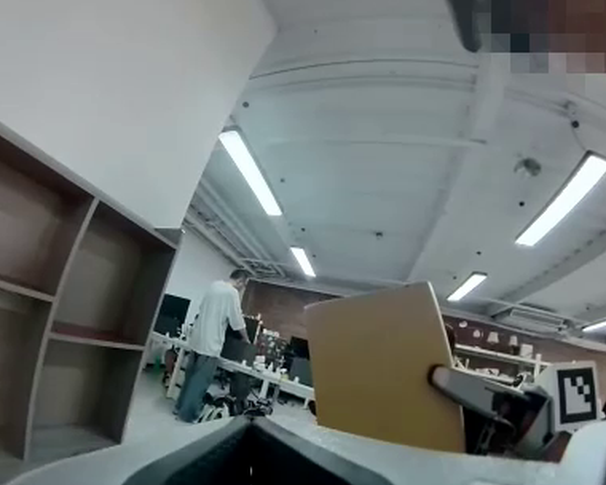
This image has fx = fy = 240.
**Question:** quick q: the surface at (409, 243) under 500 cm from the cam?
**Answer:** Yes

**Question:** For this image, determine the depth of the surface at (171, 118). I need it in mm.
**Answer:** The camera is 696 mm from the surface at (171, 118).

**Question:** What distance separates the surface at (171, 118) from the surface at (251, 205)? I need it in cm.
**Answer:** It comes to 272.0 cm.

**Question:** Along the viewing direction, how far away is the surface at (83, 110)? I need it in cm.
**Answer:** About 41.9 cm.

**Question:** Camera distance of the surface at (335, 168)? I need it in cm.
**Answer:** Looks like 254.6 cm.

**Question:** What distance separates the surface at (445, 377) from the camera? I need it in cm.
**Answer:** 21.5 cm.

